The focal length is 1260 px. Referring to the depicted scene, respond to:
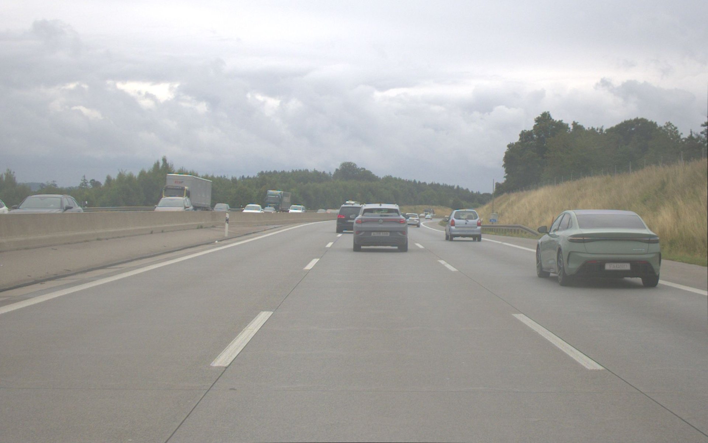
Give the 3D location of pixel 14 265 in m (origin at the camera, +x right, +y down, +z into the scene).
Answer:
(-6.90, 0.99, 25.87)

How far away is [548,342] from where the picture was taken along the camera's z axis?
14.0m

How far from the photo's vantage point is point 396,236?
132ft

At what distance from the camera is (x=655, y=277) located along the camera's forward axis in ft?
72.3

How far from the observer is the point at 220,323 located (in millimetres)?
15957

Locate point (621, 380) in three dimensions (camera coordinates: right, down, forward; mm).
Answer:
(2351, 1414, 11005)

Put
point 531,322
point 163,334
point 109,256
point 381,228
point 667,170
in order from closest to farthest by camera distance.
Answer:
point 163,334
point 531,322
point 109,256
point 381,228
point 667,170

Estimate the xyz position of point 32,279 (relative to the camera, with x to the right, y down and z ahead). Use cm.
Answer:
(-605, 117, 2392)

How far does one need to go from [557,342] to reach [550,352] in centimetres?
99

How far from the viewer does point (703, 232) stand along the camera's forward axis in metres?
49.6

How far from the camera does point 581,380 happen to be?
11085 mm

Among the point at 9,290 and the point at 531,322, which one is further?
the point at 9,290

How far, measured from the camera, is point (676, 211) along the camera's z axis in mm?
56841

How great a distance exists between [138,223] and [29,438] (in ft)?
124

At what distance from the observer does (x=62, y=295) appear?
20444 mm

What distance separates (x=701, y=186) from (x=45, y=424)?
56465 millimetres

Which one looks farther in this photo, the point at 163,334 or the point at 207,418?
the point at 163,334

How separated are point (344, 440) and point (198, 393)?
219 cm

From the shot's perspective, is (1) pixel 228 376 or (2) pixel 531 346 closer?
(1) pixel 228 376

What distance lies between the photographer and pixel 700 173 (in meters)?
63.5

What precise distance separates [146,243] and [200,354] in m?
28.7

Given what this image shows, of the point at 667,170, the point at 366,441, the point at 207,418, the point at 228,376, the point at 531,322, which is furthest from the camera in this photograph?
the point at 667,170

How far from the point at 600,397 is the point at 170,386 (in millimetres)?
3500
